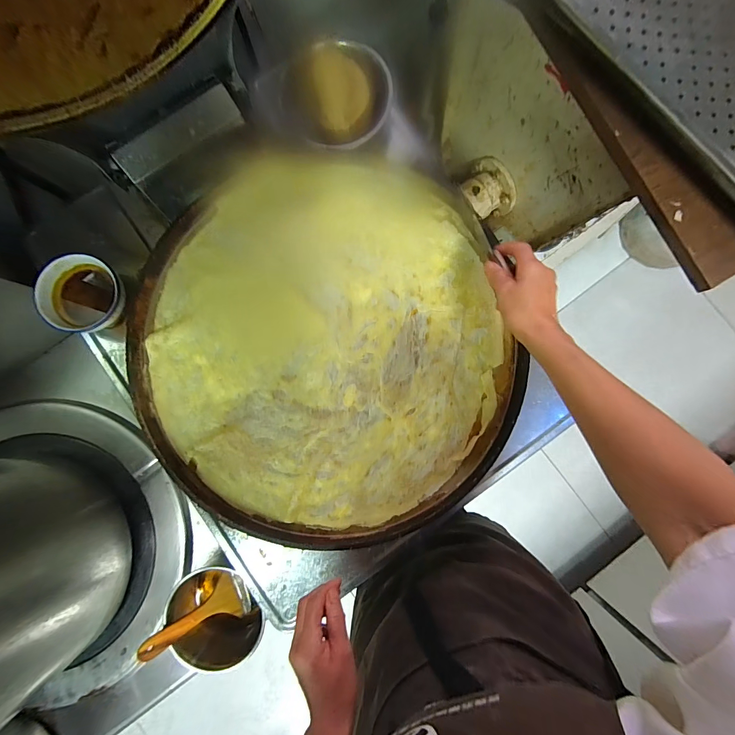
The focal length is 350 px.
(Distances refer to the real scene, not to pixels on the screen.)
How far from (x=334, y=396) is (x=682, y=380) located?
149.6 centimetres

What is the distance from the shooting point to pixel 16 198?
1.884 ft

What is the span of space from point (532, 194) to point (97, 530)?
0.978 m

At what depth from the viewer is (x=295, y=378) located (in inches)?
19.33

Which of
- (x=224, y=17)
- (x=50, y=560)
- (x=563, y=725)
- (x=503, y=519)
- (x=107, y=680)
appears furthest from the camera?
(x=503, y=519)

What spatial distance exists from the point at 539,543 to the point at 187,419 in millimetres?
1200

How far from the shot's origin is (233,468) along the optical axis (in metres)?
0.482

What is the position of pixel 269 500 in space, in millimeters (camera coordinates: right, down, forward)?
(-134, 183, 478)

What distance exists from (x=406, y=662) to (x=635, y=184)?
24.11 inches

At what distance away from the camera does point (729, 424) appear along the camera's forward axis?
127.2 centimetres

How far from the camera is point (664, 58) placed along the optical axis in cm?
40.1

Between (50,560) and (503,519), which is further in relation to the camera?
(503,519)

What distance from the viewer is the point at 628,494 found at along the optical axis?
0.278 metres

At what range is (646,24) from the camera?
1.318 ft

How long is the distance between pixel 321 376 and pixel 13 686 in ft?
1.776

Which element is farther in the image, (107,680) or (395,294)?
(107,680)

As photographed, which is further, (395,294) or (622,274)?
(622,274)

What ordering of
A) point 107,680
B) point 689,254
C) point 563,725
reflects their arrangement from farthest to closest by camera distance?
point 107,680 → point 689,254 → point 563,725

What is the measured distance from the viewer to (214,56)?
479mm

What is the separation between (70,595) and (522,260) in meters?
0.774

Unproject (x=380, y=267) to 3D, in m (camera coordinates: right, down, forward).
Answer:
(0.019, -0.143, 0.502)

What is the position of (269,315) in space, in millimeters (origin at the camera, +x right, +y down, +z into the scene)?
(-140, -74, 499)

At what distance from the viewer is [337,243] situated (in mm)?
508
